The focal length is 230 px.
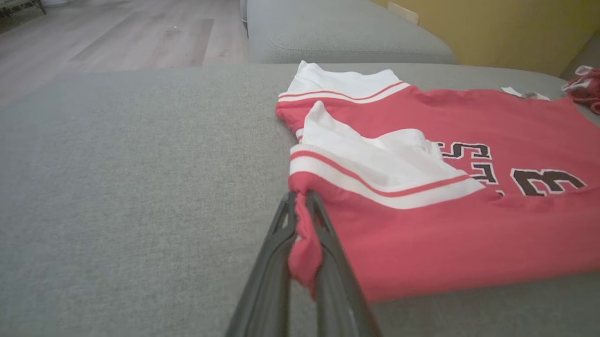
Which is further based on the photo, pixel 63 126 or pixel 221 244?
pixel 63 126

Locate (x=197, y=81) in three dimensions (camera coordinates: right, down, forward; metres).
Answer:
(-0.131, -0.125, 0.292)

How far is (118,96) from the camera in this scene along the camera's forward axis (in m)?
0.257

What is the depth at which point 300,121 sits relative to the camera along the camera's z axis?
215mm

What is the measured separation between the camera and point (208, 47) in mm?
1413

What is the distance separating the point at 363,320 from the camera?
0.174 ft

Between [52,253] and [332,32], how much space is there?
657mm

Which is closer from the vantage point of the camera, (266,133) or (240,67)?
(266,133)

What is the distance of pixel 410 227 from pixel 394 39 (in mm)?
635

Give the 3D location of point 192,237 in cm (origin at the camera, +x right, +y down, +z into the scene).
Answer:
(-6.8, 3.7, 14.4)

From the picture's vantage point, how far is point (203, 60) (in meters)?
1.252

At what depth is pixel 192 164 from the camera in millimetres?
183

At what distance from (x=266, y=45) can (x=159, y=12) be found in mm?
2124

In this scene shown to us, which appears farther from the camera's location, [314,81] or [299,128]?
[314,81]

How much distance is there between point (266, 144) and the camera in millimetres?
204

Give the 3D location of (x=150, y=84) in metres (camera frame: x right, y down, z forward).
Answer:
(-0.187, -0.118, 0.283)

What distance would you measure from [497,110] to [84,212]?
41.7 cm

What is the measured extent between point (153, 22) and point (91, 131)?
2.170 meters

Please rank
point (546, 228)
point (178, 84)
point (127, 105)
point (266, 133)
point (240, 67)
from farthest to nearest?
point (240, 67)
point (178, 84)
point (127, 105)
point (266, 133)
point (546, 228)

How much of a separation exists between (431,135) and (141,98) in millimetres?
314

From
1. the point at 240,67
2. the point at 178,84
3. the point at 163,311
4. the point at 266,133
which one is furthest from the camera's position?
the point at 240,67

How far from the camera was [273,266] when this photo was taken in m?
0.065

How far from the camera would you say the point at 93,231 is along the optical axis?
14.1cm
